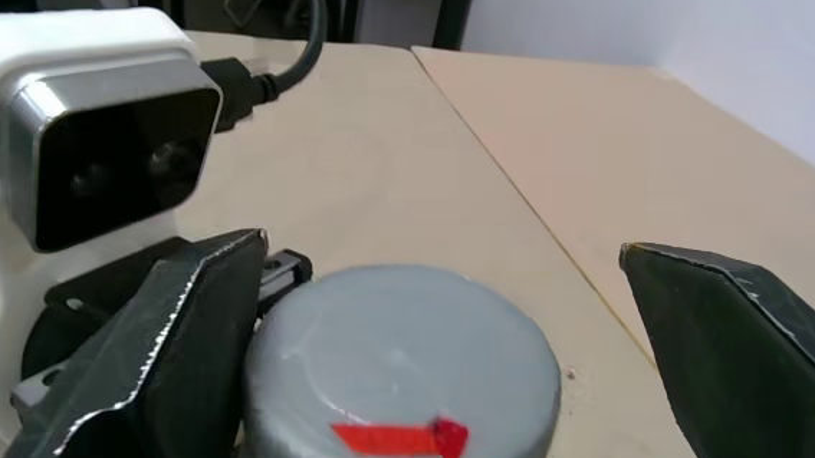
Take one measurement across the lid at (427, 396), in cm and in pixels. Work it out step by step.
True size ≈ 4.1 cm
Edges: (248, 360), (555, 423)
Size in the image = sqrt((555 - 248)^2 + (423 - 360)^2) = 313 px
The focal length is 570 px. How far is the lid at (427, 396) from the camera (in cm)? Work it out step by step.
Distance from the camera = focal length * true size / size in the image = 570 * 4.1 / 313 = 7.5 cm
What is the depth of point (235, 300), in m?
0.080
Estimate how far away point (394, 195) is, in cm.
40.3
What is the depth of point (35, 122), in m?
0.098
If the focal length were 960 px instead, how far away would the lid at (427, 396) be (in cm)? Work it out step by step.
Distance from the camera = focal length * true size / size in the image = 960 * 4.1 / 313 = 12.6 cm
